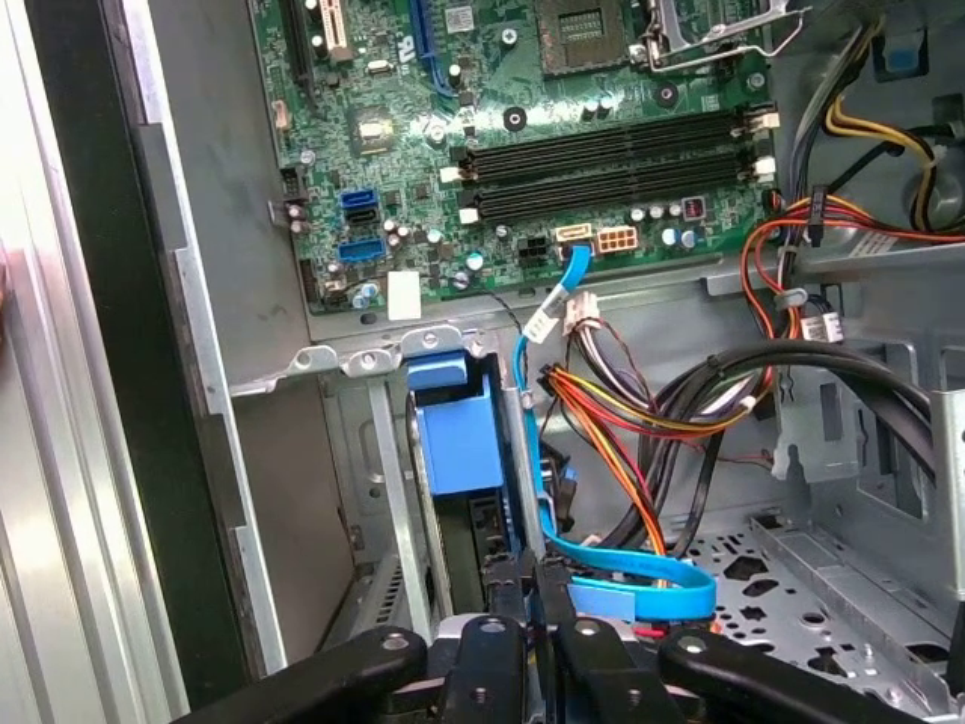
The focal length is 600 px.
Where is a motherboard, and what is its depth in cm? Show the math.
Pixel: (460, 139)
Edges: (278, 159), (772, 159)
Apparent size = 772 − 278 = 494 px
True size ≈ 24.9 cm
Distance = focal length × true size ÷ apparent size = 600 × 24.9 ÷ 494 = 30.2 cm
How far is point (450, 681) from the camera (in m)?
0.092
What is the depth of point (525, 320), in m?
0.323
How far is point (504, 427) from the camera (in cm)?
18.7
